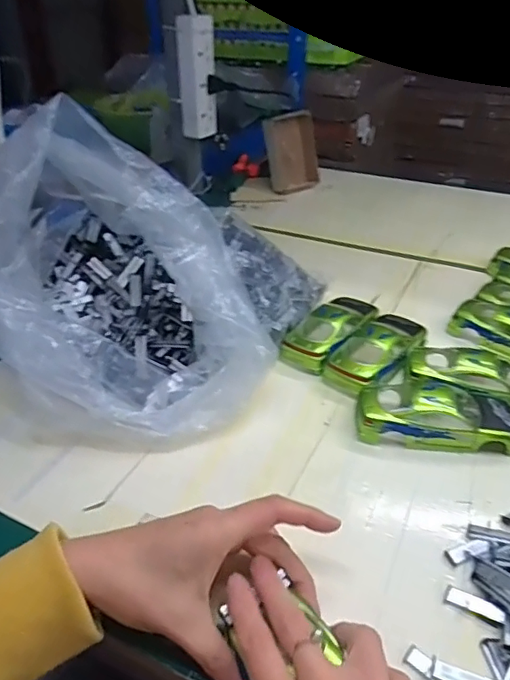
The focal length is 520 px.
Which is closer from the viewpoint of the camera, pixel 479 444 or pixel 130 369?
pixel 479 444

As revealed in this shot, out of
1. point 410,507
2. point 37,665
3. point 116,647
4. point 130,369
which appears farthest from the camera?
point 116,647

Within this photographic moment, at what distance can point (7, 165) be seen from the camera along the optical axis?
38.4 centimetres

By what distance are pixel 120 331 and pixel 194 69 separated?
1.484ft

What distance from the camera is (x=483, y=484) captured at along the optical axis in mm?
383

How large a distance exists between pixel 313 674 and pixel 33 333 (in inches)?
10.91

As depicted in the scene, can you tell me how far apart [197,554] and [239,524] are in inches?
1.03

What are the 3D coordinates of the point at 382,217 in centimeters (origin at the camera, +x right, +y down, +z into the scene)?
(19.5, -18.7, 79.8)

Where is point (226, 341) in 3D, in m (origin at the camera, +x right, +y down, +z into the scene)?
(-0.024, 0.001, 0.441)

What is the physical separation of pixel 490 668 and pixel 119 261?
1.445 feet

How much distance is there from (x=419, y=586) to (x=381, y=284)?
14.54 inches

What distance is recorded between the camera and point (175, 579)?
0.269 m

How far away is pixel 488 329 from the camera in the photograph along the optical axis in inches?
20.07

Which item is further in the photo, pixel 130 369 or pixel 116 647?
pixel 116 647

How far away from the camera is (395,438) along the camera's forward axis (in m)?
0.410

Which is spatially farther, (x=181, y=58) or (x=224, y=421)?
(x=181, y=58)

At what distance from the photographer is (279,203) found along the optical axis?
0.850m

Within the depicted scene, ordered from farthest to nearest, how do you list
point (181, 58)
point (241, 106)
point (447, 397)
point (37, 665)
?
point (241, 106)
point (181, 58)
point (447, 397)
point (37, 665)

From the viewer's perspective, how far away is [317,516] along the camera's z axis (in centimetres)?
29.1

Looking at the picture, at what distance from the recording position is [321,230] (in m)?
0.779

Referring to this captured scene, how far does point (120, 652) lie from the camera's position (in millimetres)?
810

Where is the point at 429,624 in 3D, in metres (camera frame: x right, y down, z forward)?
(0.100, 0.163, 0.299)

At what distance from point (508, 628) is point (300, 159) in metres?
0.748
